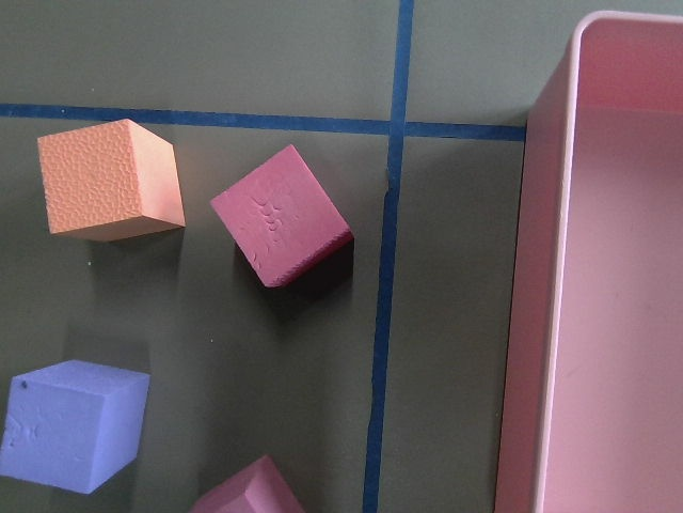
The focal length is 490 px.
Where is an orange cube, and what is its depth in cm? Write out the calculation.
Pixel: (110, 173)
Opposite edges: (45, 191), (176, 170)
Span in the image = sqrt((176 - 45)^2 + (191 - 170)^2) = 133 px
Physical span: about 8.2 cm
Depth = focal length * physical span / span in the image = 490 * 8.2 / 133 = 30.2 cm
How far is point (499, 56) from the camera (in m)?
0.34
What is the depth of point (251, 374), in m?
0.34
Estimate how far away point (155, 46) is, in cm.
35.9
